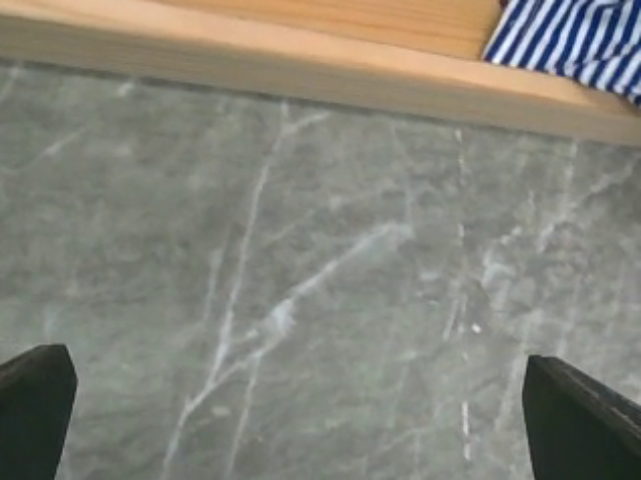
Would the surface at (263, 198) be more than 300 mm from the camera in this shot?
Yep

i need the depth for the surface at (555, 265)
(Unit: millimetres)
Looks like 480 mm.

Order the surface at (220, 458) and the surface at (591, 3) by distance to the camera: which is closest?
the surface at (220, 458)

